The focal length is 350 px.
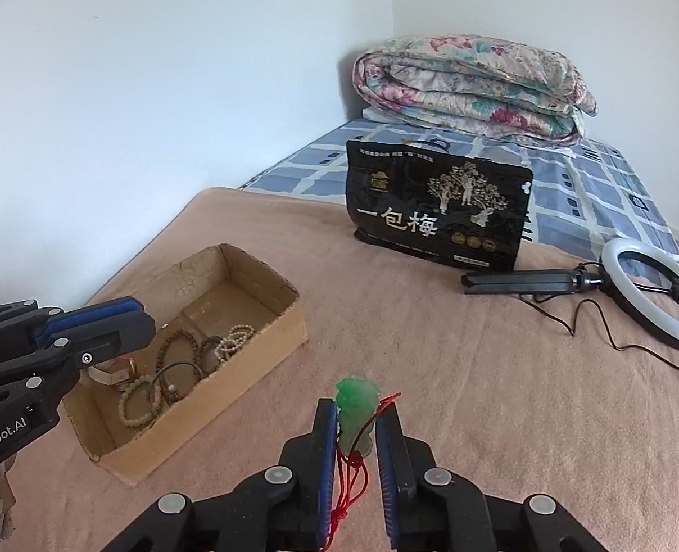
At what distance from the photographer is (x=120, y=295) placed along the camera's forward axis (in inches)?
17.96

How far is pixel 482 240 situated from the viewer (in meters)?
0.394

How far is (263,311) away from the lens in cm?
40.0

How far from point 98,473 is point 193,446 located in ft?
0.404

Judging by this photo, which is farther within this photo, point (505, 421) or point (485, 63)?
point (485, 63)

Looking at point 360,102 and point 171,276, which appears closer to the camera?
point 171,276

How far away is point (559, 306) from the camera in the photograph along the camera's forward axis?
378mm

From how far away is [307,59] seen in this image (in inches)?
32.66

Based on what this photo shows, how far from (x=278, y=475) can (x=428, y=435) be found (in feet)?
0.781

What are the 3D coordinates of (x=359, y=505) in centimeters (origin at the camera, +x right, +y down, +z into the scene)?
(1.5, 18.0, 22.9)

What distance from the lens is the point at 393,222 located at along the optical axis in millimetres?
448

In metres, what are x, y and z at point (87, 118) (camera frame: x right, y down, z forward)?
(-0.388, -0.259, 0.391)

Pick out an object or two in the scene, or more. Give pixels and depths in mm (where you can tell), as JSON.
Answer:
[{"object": "green jade pendant", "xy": [357, 406], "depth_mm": 117}, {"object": "box", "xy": [258, 361], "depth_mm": 314}, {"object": "red cord", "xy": [348, 482]}]

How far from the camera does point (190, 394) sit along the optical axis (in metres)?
0.253

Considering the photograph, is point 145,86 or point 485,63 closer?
point 145,86

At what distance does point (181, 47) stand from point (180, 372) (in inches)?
22.59

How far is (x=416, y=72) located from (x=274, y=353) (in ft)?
3.125

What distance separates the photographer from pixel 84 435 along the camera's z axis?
0.226 meters
